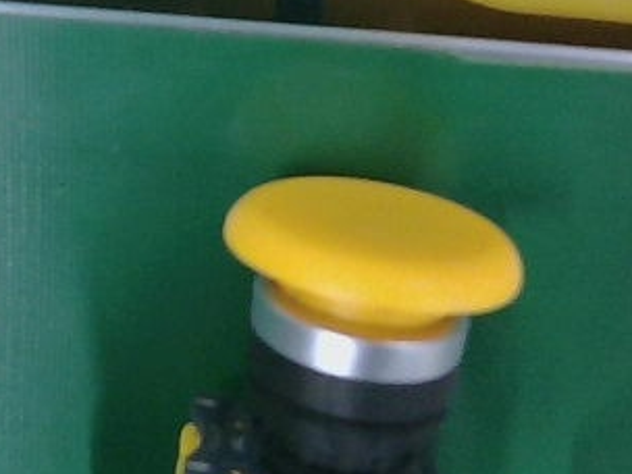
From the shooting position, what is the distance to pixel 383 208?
142 mm

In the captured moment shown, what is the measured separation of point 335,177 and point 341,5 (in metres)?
0.07

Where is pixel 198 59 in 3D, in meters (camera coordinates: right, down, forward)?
(-0.017, -0.026, 0.142)

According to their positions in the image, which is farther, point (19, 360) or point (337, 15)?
point (337, 15)

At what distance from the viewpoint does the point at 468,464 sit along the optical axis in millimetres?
160

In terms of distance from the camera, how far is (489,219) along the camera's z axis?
0.497ft

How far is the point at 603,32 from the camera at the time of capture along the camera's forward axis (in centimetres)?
20.0

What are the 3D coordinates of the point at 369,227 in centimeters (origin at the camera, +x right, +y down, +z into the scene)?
(0.7, -0.1, 13.7)

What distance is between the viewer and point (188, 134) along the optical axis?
0.473ft

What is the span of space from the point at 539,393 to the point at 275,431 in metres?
0.05

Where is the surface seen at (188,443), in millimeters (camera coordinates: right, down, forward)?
(-19, 31, 144)

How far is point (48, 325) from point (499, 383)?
72 millimetres

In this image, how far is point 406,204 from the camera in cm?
14.3

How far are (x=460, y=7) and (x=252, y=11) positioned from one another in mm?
44

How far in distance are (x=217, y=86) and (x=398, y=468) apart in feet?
0.20

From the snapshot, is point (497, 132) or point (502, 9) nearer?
point (497, 132)

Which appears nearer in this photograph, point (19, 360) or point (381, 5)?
point (19, 360)

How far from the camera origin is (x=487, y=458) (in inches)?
6.31

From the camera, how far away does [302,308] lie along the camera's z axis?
0.438ft

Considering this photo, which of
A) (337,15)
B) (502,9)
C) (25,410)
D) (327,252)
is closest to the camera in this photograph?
(327,252)

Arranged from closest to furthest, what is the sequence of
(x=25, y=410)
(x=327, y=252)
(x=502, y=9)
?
(x=327, y=252) → (x=25, y=410) → (x=502, y=9)

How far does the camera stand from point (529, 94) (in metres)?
0.15
